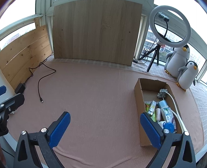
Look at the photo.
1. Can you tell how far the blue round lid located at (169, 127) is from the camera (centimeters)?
18.3
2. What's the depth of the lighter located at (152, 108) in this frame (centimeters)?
27.3
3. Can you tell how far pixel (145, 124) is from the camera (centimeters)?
8.4
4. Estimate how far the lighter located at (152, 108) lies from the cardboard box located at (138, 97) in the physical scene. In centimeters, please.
7.1
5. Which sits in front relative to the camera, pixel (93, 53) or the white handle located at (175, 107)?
white handle located at (175, 107)
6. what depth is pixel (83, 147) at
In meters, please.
0.194
